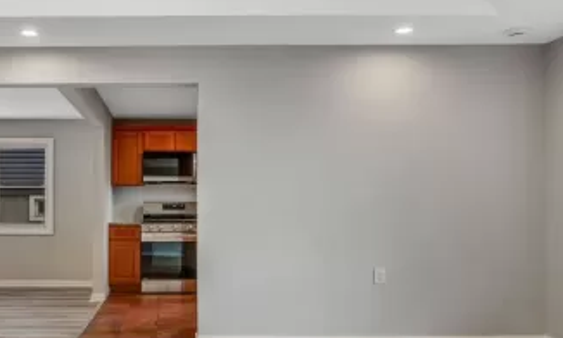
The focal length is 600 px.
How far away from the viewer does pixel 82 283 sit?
7.64 m

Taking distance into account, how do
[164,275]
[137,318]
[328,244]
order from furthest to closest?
[164,275] > [137,318] > [328,244]

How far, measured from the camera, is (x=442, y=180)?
15.5 ft

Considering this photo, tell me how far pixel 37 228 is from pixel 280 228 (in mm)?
4491

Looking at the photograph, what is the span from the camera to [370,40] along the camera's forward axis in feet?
14.8

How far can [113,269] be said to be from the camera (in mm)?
7236

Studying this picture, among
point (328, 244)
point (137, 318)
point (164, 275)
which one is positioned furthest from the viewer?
point (164, 275)

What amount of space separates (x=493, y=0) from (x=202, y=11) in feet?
5.67

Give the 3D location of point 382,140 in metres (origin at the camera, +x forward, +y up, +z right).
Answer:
(4.69, 0.20, 0.70)

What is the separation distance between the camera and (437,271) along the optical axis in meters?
4.68

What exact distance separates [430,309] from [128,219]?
4.38 meters

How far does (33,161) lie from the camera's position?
776cm

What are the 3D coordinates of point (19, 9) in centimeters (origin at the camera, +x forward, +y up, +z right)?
(341, 95, -155)

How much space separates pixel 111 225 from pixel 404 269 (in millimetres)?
3983

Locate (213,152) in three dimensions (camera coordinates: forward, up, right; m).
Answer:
(4.46, 0.12, -0.52)

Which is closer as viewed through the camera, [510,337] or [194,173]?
[510,337]

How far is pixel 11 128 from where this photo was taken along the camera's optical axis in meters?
7.63

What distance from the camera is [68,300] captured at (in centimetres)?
637

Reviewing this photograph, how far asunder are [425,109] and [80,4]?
8.55 feet

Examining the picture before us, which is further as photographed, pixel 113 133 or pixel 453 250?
pixel 113 133

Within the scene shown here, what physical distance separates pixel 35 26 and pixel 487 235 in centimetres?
351

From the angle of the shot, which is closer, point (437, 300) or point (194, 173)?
point (437, 300)

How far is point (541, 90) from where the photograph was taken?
4902 millimetres
